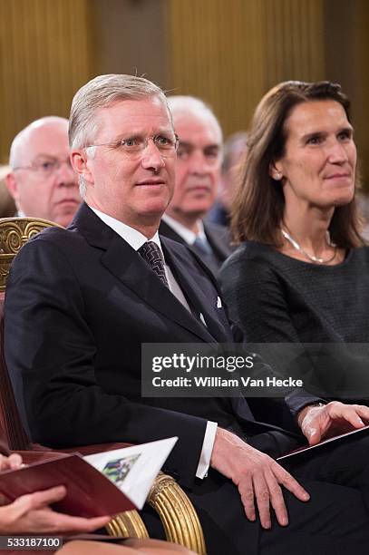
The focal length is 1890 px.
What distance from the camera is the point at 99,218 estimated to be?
4848 mm

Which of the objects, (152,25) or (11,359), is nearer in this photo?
(11,359)

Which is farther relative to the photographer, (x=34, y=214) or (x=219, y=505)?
(x=34, y=214)

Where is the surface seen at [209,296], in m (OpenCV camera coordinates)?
(0.07, 0.05, 5.32)

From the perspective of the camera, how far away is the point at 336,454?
16.3ft

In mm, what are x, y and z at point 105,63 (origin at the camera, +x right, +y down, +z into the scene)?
(-598, -1618, 14328)

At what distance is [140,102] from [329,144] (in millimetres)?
1499

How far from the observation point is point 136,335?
4562 millimetres

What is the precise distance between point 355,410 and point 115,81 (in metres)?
1.03

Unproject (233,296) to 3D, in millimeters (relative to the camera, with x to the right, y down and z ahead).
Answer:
(149, 59, 5770)

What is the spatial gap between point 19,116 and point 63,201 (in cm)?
611

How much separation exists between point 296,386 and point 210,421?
77 cm

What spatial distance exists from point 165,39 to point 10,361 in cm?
1049

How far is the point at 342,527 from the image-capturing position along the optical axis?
463 cm

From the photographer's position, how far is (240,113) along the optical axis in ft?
51.1

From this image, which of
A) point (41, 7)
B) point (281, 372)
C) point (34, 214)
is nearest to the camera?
point (281, 372)

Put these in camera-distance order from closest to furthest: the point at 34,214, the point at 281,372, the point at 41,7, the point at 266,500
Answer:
the point at 266,500, the point at 281,372, the point at 34,214, the point at 41,7

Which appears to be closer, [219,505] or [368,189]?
[219,505]

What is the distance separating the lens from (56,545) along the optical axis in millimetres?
3555

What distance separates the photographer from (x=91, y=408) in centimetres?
427

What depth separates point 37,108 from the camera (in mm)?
13773

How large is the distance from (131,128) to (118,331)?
0.57 metres

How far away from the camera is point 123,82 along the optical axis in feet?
15.8
